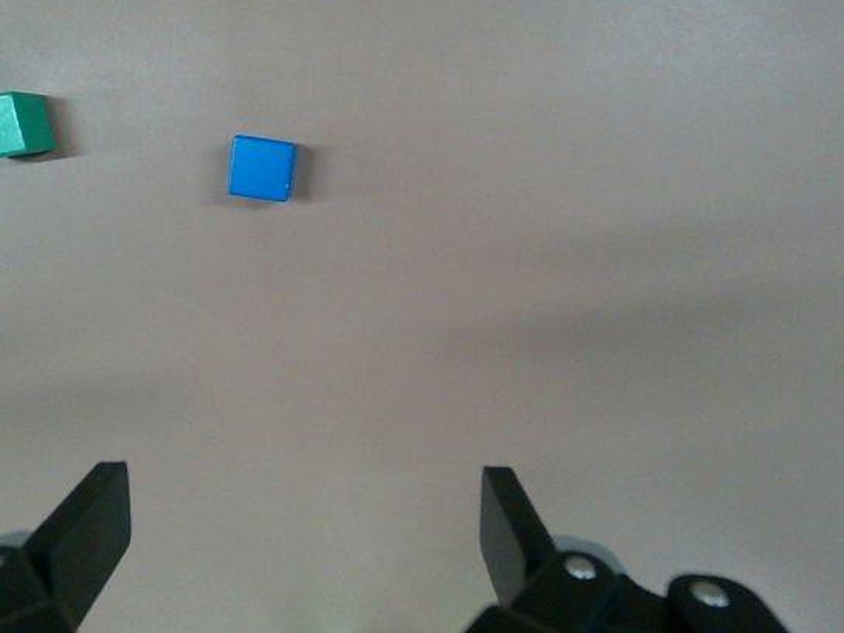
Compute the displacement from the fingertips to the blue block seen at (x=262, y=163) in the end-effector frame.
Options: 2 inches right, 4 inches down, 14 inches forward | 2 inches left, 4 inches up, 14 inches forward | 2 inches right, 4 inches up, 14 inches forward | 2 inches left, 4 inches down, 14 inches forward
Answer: 2 inches left, 4 inches up, 14 inches forward
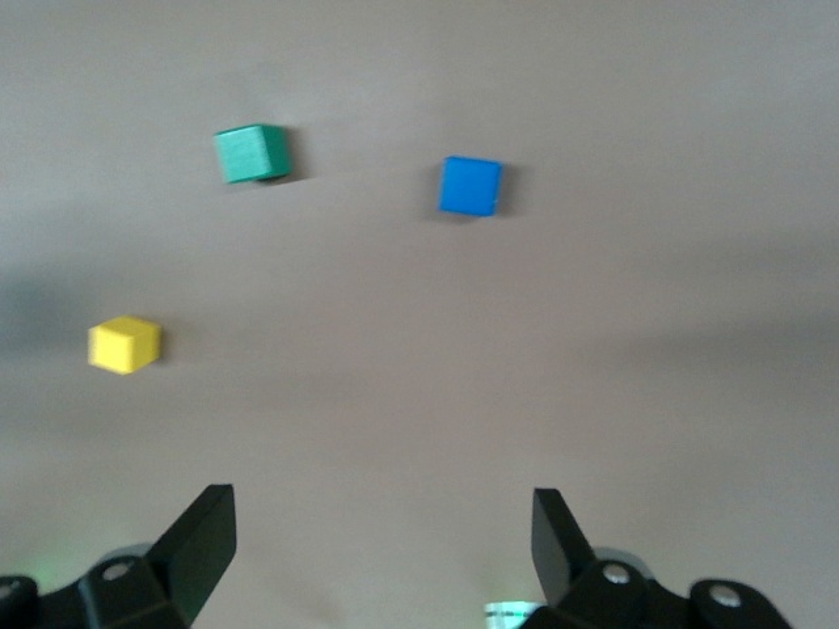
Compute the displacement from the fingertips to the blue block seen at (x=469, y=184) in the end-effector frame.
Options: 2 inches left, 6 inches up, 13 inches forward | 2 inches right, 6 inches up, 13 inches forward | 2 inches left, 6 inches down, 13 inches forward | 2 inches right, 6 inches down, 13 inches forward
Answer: 2 inches right, 6 inches up, 13 inches forward
